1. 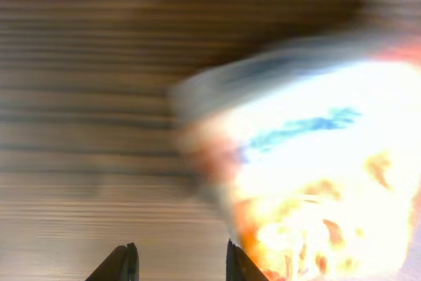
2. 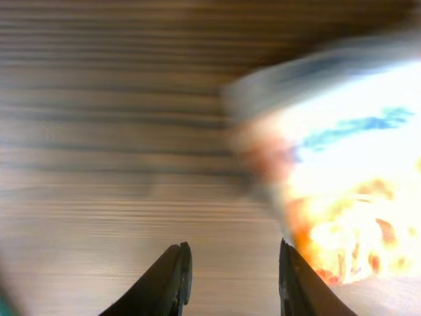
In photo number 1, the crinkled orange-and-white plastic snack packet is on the right.
